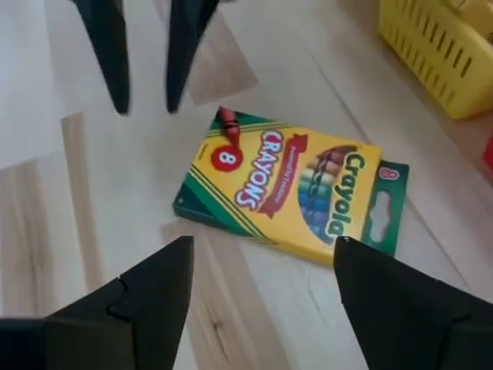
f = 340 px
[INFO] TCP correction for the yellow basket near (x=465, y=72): right by 115 mm, then up by 52 mm
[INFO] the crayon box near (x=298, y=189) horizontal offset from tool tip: right by 25 mm
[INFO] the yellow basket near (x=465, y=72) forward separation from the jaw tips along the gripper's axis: 98 mm
